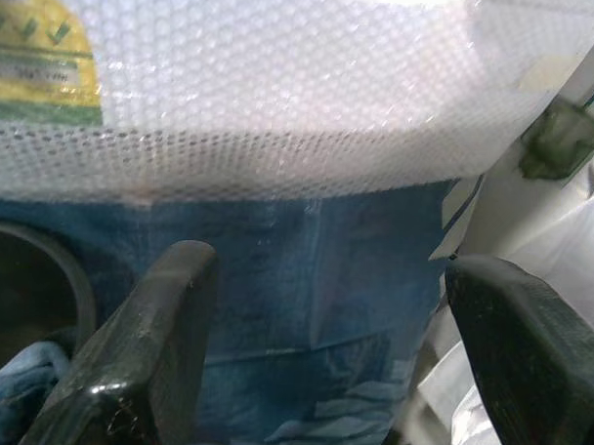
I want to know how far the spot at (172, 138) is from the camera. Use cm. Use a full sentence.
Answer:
Along the camera's viewing axis, the spot at (172, 138) is 27.0cm out.
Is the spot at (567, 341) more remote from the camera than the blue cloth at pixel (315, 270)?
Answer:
No
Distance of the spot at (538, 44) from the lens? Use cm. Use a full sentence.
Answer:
From the viewpoint of this photo, the spot at (538, 44) is 32.6cm away.
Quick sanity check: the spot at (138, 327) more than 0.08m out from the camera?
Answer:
No
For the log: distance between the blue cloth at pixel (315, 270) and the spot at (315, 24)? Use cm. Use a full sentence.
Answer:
The Euclidean distance from the blue cloth at pixel (315, 270) to the spot at (315, 24) measures 24.9cm.
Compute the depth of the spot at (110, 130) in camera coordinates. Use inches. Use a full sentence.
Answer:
Relative to the camera, the spot at (110, 130) sits at a depth of 9.9in.
